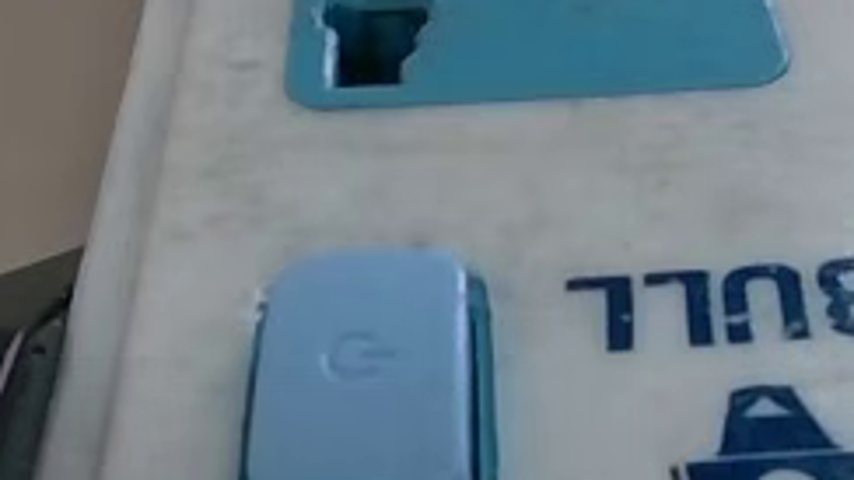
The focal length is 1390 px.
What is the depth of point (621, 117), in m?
0.085
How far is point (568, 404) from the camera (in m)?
0.069
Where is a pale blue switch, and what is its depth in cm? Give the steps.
Location: (362, 415)
Edges: (250, 408), (470, 408)
Apparent span = 470 − 250 = 220 px
Real span ≈ 1.1 cm
Depth = focal length × real span / apparent span = 1390 × 1.1 / 220 = 7.0 cm
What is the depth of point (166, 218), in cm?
8.1
